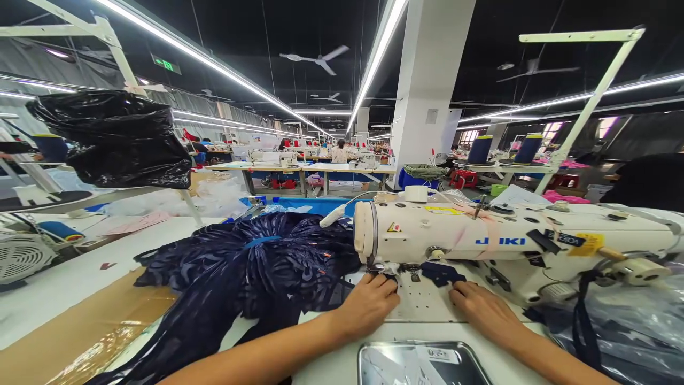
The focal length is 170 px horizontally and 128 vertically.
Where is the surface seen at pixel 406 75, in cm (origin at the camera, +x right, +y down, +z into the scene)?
(76.8, -212.1, 230.5)

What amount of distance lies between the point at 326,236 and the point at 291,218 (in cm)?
14.7

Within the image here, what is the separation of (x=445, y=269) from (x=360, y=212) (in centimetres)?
33.1

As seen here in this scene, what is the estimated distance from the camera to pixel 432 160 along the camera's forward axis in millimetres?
2947

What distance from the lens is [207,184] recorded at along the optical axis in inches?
28.04

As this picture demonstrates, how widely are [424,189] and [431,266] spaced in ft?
0.893

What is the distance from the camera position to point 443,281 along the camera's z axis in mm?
375

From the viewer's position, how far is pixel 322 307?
306 millimetres

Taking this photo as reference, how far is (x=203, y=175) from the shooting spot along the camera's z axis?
1010mm

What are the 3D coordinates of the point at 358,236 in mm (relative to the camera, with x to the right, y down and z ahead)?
(12, 86, 250)

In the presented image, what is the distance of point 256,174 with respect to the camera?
2.386 meters

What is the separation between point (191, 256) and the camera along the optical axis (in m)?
0.336

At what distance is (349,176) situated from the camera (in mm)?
2514

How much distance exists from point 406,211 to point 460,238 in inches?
3.40

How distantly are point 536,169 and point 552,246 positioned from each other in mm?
471

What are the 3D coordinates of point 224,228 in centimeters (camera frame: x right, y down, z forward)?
(-31.8, 11.8, 42.6)

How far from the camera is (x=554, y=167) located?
540mm
